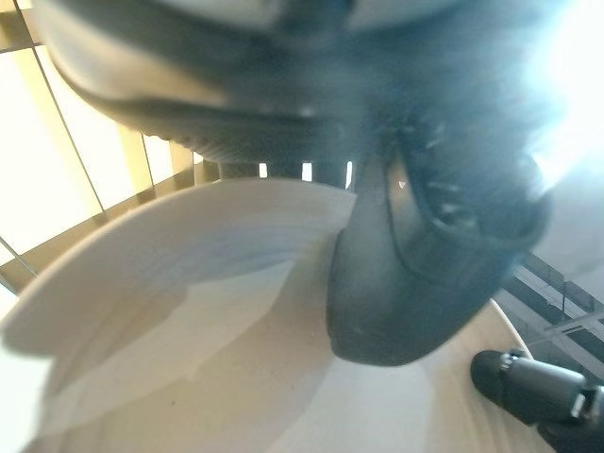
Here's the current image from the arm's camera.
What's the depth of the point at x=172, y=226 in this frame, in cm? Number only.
8
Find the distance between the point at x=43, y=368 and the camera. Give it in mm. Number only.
68
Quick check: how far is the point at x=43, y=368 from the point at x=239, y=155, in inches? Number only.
3
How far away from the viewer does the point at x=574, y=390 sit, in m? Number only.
0.11
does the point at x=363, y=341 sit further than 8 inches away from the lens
No.
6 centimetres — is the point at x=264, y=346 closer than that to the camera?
No.
